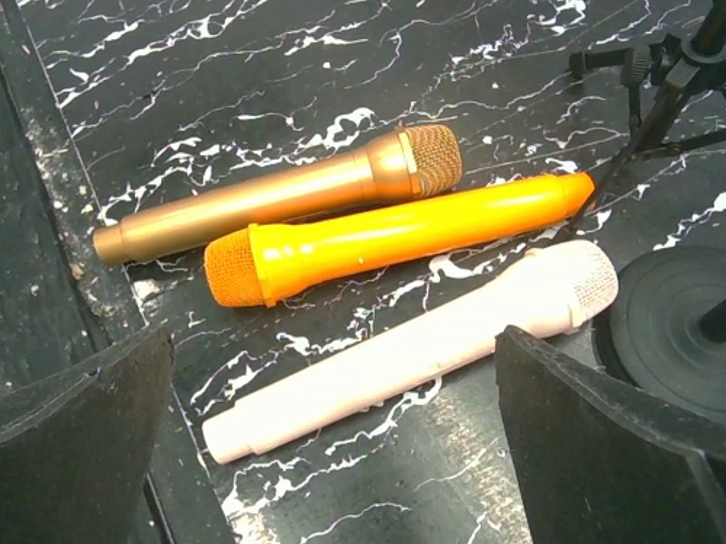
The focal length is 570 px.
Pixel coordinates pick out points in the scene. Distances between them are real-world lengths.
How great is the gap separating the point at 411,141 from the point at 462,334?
0.120 m

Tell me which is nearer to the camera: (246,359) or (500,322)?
(500,322)

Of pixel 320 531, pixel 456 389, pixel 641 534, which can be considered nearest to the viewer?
pixel 641 534

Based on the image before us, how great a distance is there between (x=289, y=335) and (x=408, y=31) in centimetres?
25.8

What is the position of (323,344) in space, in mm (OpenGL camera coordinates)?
(-24, -43, -338)

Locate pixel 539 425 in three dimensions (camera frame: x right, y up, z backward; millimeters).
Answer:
(36, -31, -118)

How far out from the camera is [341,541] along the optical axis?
29.3cm

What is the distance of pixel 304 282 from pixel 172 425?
11.7 cm

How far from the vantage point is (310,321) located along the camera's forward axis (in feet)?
1.131

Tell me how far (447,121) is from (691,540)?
0.361m

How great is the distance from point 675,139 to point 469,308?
20.0 centimetres

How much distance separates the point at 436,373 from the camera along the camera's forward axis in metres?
0.304

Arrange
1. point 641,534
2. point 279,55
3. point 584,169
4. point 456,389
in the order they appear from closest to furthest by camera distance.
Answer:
point 641,534 → point 456,389 → point 584,169 → point 279,55

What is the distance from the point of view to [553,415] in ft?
0.361

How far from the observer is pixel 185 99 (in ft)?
1.397

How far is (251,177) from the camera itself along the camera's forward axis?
392mm

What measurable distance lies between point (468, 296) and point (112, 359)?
0.228 metres

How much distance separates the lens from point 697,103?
1.297 feet

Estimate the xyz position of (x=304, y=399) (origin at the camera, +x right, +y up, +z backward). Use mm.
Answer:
(-31, -66, -296)

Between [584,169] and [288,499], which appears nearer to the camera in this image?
[288,499]

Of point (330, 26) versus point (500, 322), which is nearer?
point (500, 322)

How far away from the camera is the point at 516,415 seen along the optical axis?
133 millimetres

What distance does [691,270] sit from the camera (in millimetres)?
329
